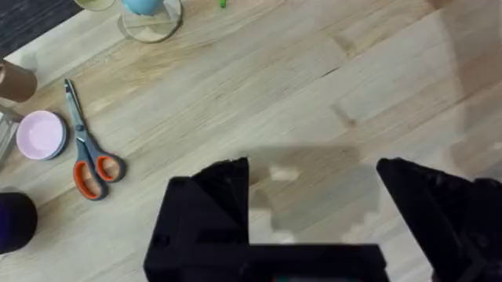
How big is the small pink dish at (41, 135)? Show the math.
Actual size ≈ 8.7 cm
Edges: (16, 135), (68, 135)
Size in the image = 68 − 16 = 52 px
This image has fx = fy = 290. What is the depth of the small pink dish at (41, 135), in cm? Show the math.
Depth = focal length × actual size / size in the image = 290 × 8.7 / 52 = 48.5 cm
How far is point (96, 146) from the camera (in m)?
0.46
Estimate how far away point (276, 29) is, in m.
0.45
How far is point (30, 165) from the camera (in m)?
0.47
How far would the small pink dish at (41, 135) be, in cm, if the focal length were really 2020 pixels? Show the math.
Depth = focal length × actual size / size in the image = 2020 × 8.7 / 52 = 338.0 cm
